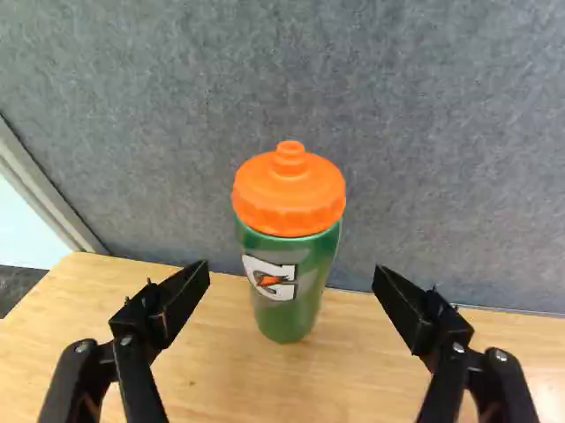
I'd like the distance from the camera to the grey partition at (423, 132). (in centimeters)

16.7 cm.

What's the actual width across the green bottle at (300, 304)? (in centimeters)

6.2 cm.

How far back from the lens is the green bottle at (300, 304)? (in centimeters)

17.1 cm.

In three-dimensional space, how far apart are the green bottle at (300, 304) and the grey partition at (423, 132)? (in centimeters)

17.0 cm.

